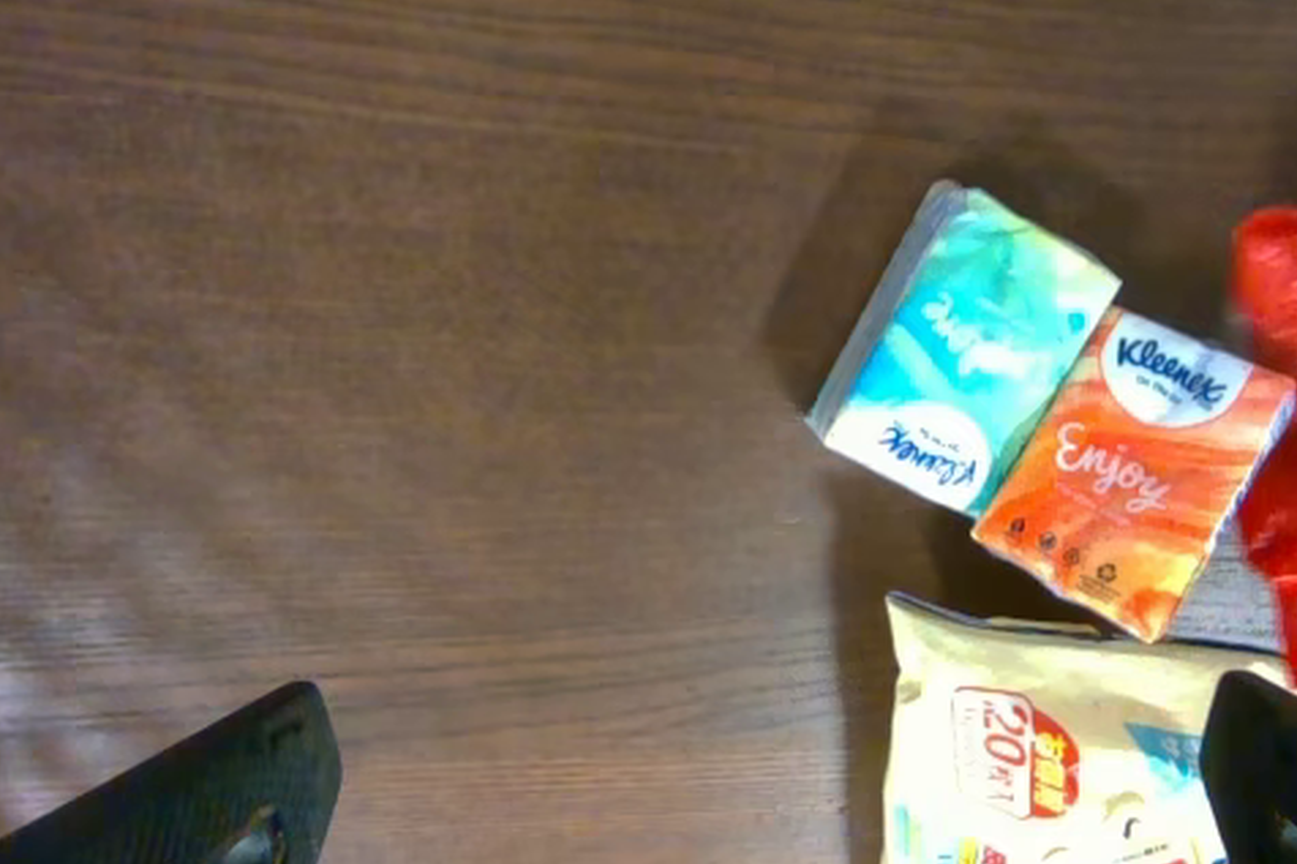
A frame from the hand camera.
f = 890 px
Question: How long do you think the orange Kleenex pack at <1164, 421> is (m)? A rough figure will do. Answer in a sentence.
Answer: It comes to about 0.07 metres.

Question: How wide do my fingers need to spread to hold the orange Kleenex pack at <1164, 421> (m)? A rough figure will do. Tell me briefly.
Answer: 0.05 metres or so.

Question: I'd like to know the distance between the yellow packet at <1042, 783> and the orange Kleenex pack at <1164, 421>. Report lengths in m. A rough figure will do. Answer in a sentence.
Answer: It comes to 0.10 metres.

